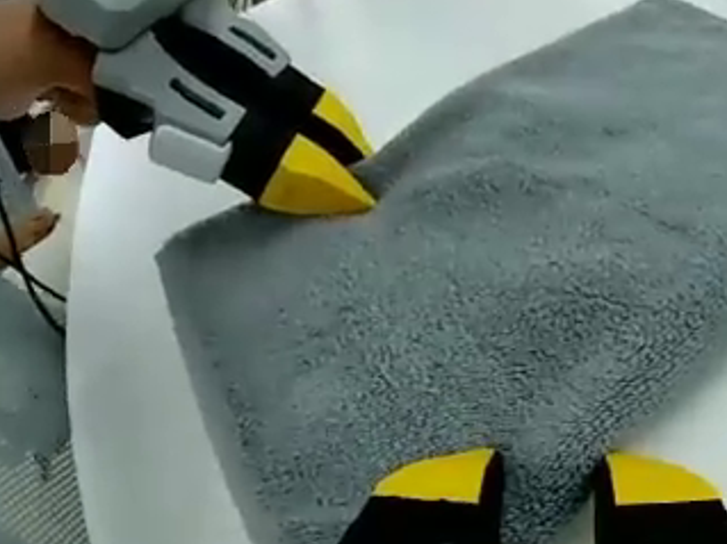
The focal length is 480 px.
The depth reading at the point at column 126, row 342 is 23 cm.
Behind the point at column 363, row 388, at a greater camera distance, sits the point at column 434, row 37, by 20 cm.
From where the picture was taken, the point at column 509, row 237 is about 16 cm away.
